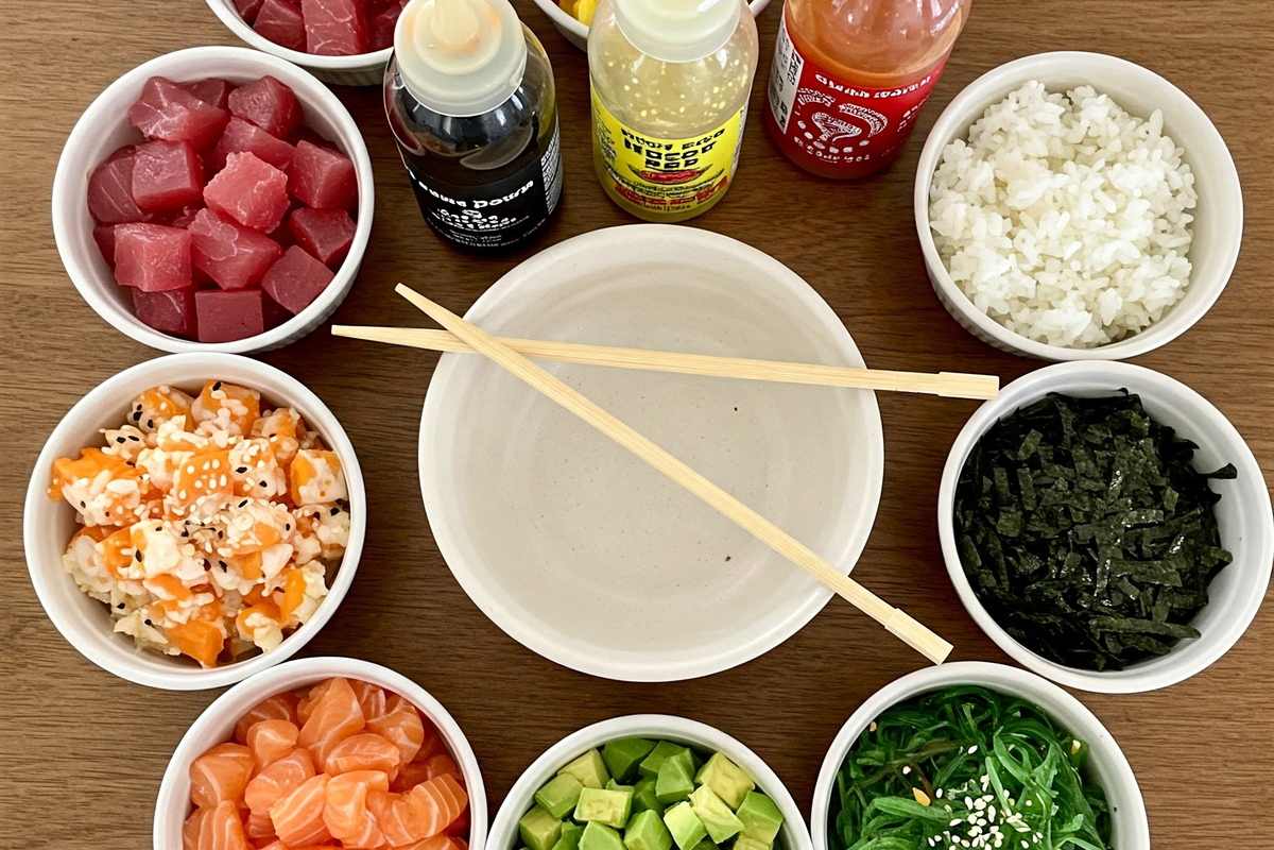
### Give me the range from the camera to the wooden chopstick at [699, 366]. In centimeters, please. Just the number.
49

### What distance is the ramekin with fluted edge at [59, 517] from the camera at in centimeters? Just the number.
49

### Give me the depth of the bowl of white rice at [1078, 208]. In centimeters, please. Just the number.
50

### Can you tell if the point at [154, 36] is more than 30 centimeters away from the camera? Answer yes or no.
Yes

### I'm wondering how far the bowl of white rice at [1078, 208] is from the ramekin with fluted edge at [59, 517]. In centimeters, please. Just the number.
35

